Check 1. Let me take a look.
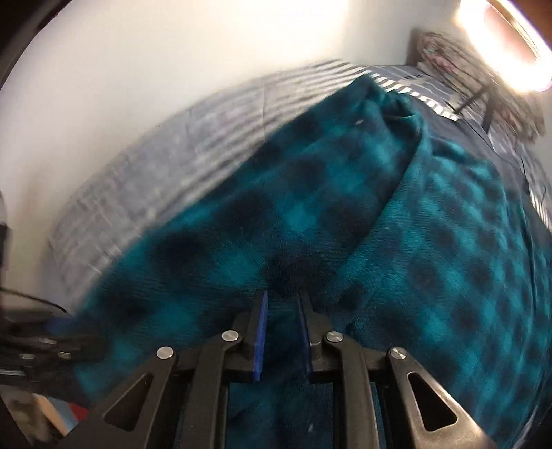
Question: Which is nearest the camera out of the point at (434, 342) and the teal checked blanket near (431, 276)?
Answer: point at (434, 342)

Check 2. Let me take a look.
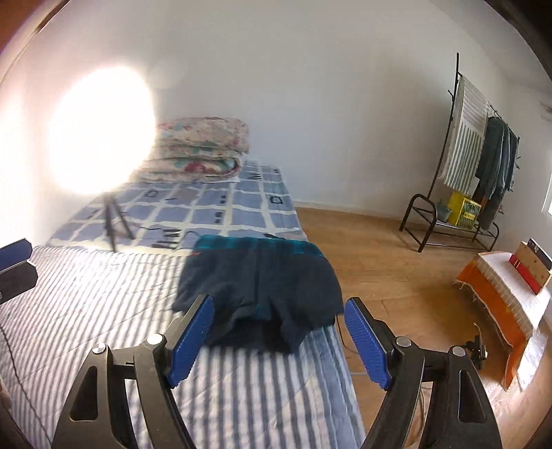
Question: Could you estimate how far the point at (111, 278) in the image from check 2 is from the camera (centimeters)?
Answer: 39.8

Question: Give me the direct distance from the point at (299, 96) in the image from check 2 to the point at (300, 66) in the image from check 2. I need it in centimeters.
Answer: 23.4

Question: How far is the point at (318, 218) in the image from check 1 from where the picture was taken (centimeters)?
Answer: 14.4

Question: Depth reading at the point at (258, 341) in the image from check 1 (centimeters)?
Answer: 7.4

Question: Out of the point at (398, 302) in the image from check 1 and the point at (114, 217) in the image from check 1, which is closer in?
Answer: point at (398, 302) in the image from check 1

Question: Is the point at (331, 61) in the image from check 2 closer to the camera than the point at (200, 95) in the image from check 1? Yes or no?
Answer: No

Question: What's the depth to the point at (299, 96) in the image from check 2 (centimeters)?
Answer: 119.2

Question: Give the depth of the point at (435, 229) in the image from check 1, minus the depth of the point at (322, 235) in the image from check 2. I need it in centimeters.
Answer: -121.0

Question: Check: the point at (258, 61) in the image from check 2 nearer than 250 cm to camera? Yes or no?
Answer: Yes

